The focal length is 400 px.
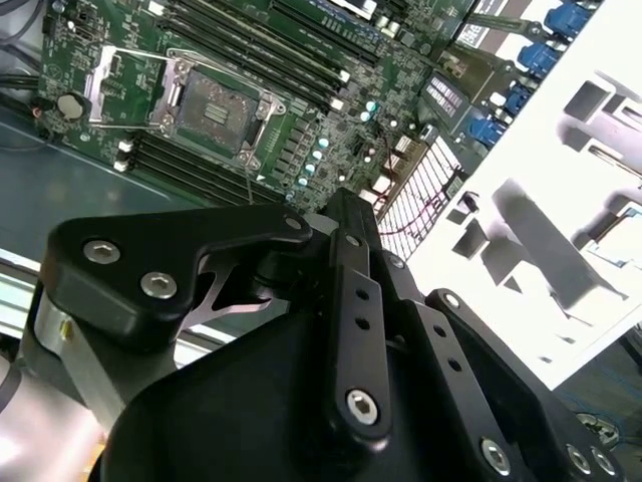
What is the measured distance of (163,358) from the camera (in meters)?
0.076

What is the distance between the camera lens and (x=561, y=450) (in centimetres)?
7.8

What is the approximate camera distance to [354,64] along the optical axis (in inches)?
12.30

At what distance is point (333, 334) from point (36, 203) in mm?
296

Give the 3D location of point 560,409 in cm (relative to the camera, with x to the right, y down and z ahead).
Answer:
(5.6, 4.0, 9.1)

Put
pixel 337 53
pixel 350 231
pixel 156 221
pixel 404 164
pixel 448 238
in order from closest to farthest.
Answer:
1. pixel 156 221
2. pixel 350 231
3. pixel 448 238
4. pixel 337 53
5. pixel 404 164

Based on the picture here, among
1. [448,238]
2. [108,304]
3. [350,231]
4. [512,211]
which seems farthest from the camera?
[512,211]

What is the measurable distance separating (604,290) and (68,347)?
0.305 m

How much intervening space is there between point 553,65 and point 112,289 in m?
0.193

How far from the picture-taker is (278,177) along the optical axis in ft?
1.185

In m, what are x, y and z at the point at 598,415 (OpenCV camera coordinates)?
(1.318, 0.838, 1.857)

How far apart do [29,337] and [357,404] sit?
71mm

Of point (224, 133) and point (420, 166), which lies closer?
point (420, 166)

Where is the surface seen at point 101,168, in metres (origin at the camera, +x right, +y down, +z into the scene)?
(-0.199, -0.064, 0.360)

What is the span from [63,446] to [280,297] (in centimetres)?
41.0

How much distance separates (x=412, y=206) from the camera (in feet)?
0.911

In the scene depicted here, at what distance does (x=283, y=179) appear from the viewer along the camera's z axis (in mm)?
365

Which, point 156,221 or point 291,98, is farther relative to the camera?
point 291,98

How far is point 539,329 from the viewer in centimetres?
48.0

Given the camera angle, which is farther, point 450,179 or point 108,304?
point 450,179

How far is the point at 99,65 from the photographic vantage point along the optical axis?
0.877 feet

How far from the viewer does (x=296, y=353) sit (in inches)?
3.13

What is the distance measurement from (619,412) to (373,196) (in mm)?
2194
